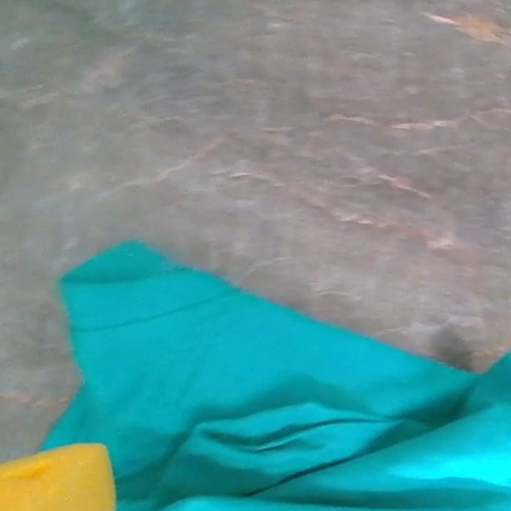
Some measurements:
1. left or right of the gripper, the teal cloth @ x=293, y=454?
left
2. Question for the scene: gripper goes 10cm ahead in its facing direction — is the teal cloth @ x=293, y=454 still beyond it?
no
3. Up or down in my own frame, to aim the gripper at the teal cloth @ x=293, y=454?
down
